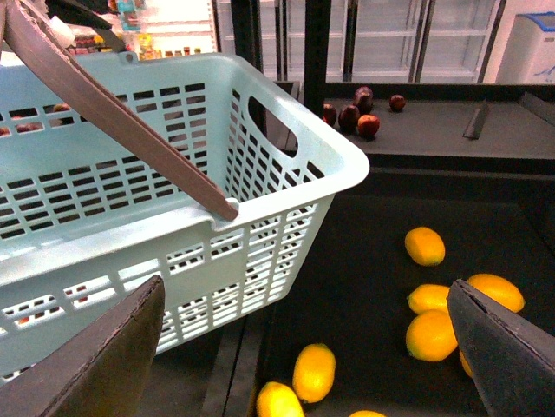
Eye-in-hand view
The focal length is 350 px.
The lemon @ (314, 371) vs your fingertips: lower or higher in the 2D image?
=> The lemon @ (314, 371) is lower in the 2D image.
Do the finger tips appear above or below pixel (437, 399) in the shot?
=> The finger tips appear above pixel (437, 399) in the shot.
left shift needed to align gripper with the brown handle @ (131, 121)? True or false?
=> true
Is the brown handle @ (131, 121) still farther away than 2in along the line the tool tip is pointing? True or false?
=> true
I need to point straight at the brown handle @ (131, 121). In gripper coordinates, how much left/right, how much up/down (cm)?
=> Move the gripper 7.3cm to the left and 2.9cm up.
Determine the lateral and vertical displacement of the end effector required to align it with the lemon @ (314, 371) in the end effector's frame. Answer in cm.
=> The in-plane displacement from the gripper axis to the lemon @ (314, 371) amounts to 4.0cm to the right and 33.8cm down.
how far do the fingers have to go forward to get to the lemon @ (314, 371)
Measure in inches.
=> 8.4in from the fingertips.
